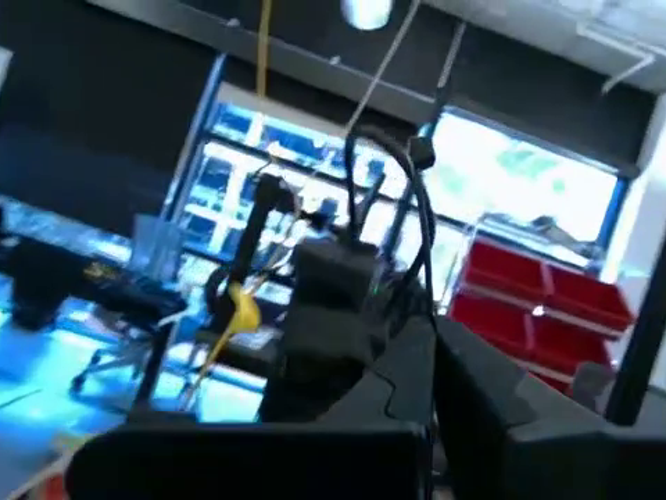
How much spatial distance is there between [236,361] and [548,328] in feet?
8.837

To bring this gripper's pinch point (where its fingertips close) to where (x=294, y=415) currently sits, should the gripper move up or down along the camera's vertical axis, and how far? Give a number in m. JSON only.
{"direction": "down", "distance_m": 0.075}

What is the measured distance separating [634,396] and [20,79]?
3.983 meters

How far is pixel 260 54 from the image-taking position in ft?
11.240

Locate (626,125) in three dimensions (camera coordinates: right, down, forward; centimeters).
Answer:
(235.3, -99.9, 336.9)

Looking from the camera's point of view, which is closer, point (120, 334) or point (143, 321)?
point (143, 321)

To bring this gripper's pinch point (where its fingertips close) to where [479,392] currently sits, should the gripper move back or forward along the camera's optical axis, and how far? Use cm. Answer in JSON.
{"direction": "back", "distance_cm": 4.5}

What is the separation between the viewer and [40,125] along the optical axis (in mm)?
3320

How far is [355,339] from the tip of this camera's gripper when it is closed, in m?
0.156

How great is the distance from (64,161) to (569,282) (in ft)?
12.150

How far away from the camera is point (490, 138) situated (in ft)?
11.566

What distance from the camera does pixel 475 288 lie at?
3165 mm

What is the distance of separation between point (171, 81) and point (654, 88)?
3.676 meters

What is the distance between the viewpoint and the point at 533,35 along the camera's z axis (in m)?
3.224

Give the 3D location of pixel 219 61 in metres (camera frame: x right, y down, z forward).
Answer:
(-0.837, -1.407, 3.456)

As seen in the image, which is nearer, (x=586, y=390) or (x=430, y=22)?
(x=586, y=390)

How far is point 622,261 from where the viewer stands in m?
3.165

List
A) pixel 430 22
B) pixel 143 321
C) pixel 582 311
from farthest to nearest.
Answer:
pixel 430 22
pixel 582 311
pixel 143 321

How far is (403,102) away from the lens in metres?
3.477

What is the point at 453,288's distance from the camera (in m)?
3.257

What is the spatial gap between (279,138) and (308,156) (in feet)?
0.854

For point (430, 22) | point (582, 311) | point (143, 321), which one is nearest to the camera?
point (143, 321)

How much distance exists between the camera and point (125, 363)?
10.078 ft

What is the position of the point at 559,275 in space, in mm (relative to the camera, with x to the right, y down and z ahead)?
(1659, 188, 3125)

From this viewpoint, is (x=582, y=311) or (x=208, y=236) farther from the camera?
(x=208, y=236)

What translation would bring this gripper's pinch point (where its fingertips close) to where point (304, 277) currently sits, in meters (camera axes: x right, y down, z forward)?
(-0.040, -0.001, 0.205)

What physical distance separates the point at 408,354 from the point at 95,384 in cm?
330.0
